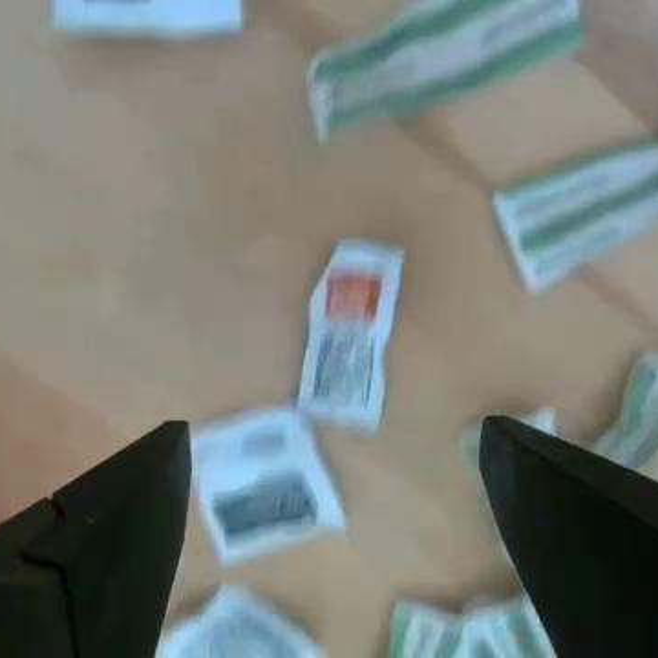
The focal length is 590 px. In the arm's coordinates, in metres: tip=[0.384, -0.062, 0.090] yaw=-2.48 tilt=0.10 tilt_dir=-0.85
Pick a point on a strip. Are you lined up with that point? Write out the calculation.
Strip: at (457, 44)
Going straight down, the gripper lands at: (309, 322)
Gap right in the image ≈ 0.043 m
Gap up in the image ≈ 0.084 m
Image right, in the arm's axes = (cos(yaw), sin(yaw)) = (cos(-2.48), sin(-2.48)) = (-0.789, -0.614)
Image up, in the arm's axes = (-sin(yaw), cos(yaw)) = (0.614, -0.789)
Move = gap right × image right + gap up × image up = 0.043 × (-0.789, -0.614) + 0.084 × (0.614, -0.789) = (0.018, -0.093) m
Goal = tip + move = (0.384, -0.062) + (0.018, -0.093) = (0.402, -0.155) m
Distance to move = √(0.018² + (-0.093)²) = 0.095 m
Lined up (within 0.02 m)? 0.095 ≥ 0.02, so no
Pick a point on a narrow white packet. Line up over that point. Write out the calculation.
Narrow white packet: at (355, 293)
Going straight down, the gripper lands at: (309, 322)
Gap right in the image ≈ 0.015 m
Gap up in the image ≈ 0.010 m
Image right, in the arm's axes = (cos(yaw), sin(yaw)) = (cos(-2.48), sin(-2.48)) = (-0.789, -0.614)
Image up, in the arm's axes = (-sin(yaw), cos(yaw)) = (0.614, -0.789)
Move = gap right × image right + gap up × image up = 0.015 × (-0.789, -0.614) + 0.010 × (0.614, -0.789) = (-0.006, -0.017) m
Goal = tip + move = (0.384, -0.062) + (-0.006, -0.017) = (0.378, -0.079) m
Distance to move = √((-0.006)² + (-0.017)²) = 0.018 m
Lined up before moving (within 0.02 m)? 0.018 < 0.02, so yes
